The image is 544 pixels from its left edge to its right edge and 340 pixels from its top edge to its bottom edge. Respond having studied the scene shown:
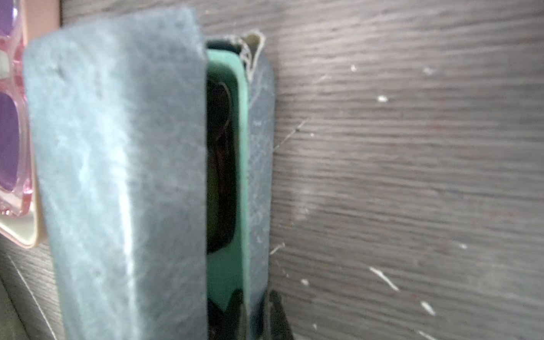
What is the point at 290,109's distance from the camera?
7.8 centimetres

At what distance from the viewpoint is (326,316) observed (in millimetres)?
92

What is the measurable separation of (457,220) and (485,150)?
1.8 centimetres

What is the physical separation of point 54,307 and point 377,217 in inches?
8.54

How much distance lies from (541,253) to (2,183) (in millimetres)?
226

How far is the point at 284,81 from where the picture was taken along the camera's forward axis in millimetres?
77

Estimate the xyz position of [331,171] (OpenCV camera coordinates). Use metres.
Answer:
(0.018, 0.000, 0.079)

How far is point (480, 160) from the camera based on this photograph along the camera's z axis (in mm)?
64

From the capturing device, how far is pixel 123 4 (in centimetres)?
9.1

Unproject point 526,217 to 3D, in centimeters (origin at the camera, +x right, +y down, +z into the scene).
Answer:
(6.0, 1.0, 6.4)

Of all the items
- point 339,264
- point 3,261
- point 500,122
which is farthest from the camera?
point 3,261

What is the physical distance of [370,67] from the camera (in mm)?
67

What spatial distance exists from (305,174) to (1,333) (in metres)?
0.247

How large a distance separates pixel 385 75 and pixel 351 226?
42 mm

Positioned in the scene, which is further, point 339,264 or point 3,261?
point 3,261

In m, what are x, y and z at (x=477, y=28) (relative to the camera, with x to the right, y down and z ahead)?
(0.046, -0.029, 0.057)

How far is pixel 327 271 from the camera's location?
0.288 ft

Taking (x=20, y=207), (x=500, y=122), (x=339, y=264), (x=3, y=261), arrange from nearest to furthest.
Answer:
1. (x=500, y=122)
2. (x=339, y=264)
3. (x=20, y=207)
4. (x=3, y=261)

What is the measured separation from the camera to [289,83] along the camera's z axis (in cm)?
7.6

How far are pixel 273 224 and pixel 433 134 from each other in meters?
0.054

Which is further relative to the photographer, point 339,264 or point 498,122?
point 339,264

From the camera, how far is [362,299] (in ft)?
0.280

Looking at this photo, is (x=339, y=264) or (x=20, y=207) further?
(x=20, y=207)
